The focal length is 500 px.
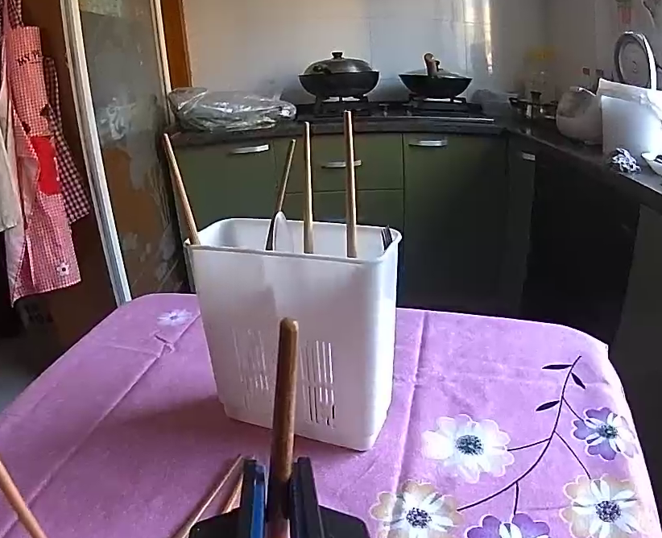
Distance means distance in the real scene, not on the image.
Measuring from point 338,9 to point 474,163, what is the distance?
0.968 m

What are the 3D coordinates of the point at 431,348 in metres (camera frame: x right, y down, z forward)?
(0.103, 0.078, 0.496)

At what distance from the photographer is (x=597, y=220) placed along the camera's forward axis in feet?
3.812

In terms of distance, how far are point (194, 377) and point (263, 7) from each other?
2.088 m

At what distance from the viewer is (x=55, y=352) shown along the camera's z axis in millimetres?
1874

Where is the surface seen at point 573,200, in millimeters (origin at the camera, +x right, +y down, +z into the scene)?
(692, -220, 1299)

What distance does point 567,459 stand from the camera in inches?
13.34

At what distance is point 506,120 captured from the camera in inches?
73.63

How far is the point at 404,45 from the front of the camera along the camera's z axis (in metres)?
2.153

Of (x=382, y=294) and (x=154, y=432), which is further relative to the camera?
(x=154, y=432)

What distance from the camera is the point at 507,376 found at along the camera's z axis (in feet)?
1.464

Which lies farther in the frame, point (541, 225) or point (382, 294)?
point (541, 225)

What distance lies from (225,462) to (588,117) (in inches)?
57.97

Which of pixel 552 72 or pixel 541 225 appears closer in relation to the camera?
pixel 541 225

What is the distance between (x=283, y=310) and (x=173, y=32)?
2.069m

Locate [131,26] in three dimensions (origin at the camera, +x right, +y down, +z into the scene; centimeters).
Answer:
(-66.6, -89.9, 152.8)

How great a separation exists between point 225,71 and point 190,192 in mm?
704

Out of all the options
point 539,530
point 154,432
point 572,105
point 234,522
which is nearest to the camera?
point 234,522

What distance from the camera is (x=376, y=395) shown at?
33.9 centimetres

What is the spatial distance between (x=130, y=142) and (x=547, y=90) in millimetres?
1833

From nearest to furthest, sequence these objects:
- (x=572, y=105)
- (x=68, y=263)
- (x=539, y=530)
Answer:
(x=539, y=530) < (x=68, y=263) < (x=572, y=105)

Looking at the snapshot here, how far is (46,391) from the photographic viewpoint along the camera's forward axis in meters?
0.442

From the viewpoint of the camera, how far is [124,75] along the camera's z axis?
146.7 cm
